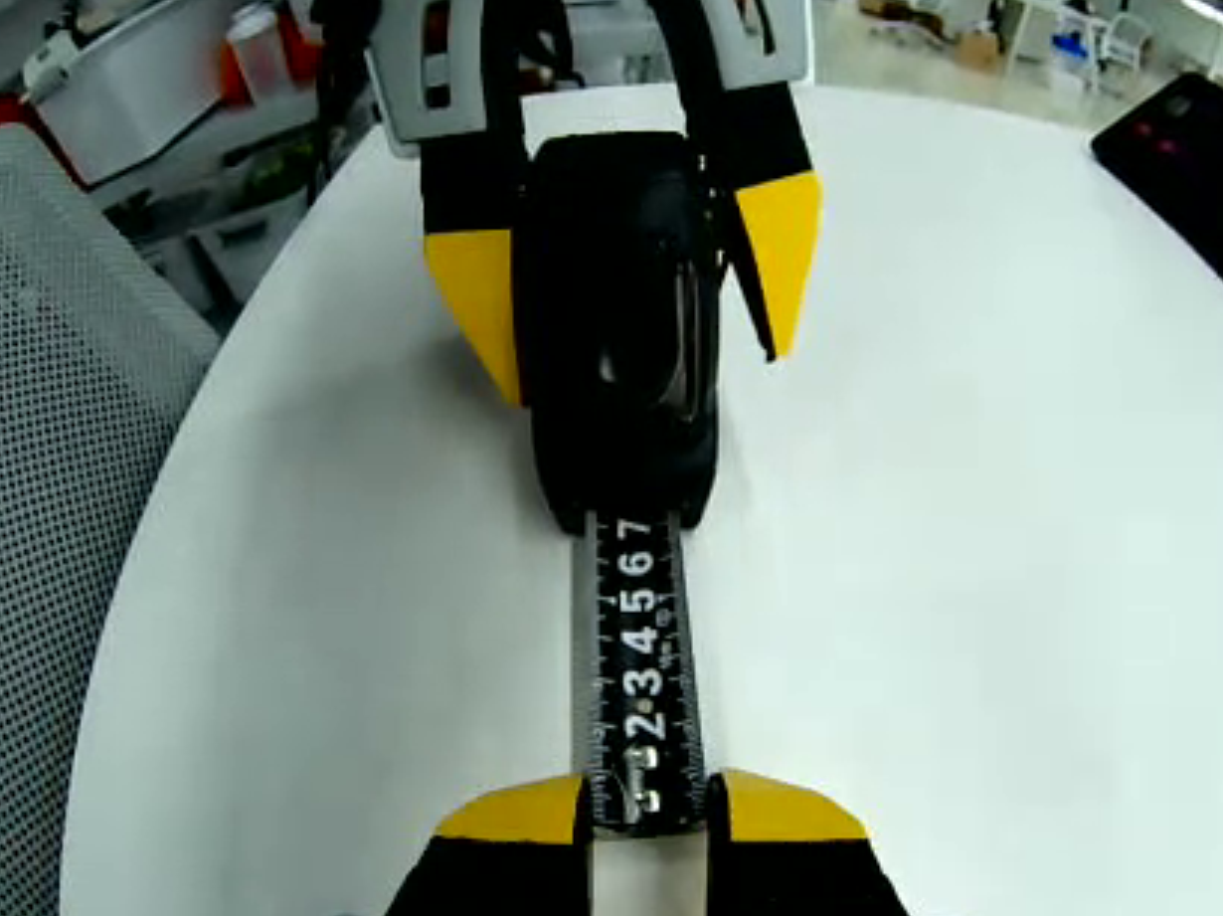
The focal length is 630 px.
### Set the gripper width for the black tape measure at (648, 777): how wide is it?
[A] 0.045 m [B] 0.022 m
[B] 0.022 m

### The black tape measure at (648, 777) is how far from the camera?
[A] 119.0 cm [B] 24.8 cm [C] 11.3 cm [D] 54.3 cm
[C] 11.3 cm

